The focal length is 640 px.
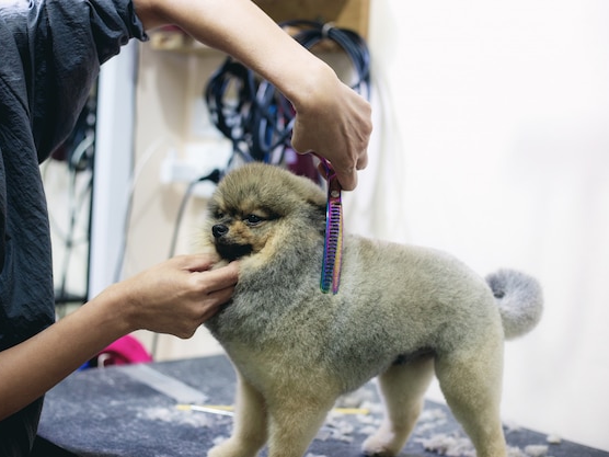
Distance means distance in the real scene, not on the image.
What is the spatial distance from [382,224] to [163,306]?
671mm

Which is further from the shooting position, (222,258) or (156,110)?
(156,110)

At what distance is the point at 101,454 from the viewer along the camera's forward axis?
0.86m

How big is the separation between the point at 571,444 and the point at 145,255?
123cm

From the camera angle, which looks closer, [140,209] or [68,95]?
[68,95]

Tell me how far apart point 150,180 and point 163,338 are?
0.47 meters

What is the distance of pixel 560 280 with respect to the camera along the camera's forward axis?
1.04 metres

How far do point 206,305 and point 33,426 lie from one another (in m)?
0.26

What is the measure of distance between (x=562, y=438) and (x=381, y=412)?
1.00 ft

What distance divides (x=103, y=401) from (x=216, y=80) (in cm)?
74

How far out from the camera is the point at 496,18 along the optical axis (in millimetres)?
1074

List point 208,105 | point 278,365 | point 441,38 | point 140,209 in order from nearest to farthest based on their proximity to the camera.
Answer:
point 278,365
point 441,38
point 208,105
point 140,209

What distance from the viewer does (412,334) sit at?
761mm

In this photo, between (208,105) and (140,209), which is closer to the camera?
(208,105)

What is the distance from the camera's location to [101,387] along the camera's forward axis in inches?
48.7

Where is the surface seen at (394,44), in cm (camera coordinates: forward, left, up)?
(125, -18, 36)

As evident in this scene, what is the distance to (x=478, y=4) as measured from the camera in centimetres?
110

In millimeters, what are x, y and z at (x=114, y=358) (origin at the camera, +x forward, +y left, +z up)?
(1513, 449, -308)

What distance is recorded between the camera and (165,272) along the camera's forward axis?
28.0 inches

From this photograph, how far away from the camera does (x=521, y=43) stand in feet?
3.45

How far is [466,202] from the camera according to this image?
1.15 metres

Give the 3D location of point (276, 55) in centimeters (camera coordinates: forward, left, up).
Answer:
(70, 3, 19)

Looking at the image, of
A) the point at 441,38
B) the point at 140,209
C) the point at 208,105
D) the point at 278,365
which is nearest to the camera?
the point at 278,365
